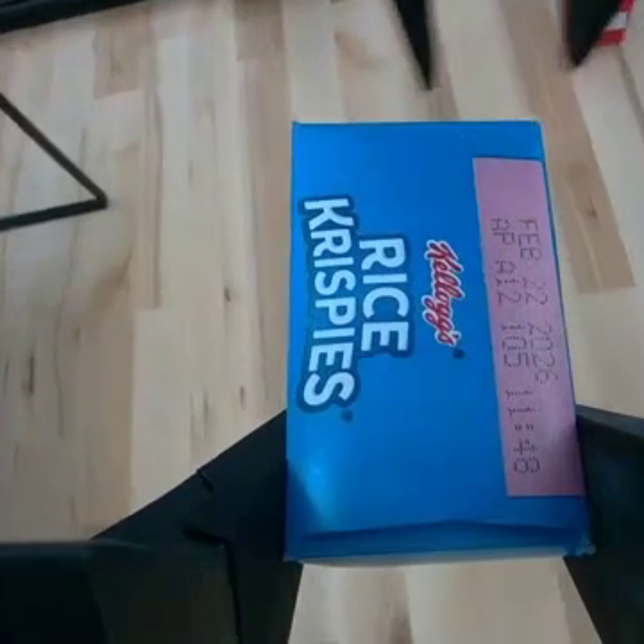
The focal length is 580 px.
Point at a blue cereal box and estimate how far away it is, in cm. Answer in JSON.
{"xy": [428, 331], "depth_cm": 8.7}
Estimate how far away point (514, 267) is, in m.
0.092
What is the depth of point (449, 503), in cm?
7.9
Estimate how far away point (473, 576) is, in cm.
33.6
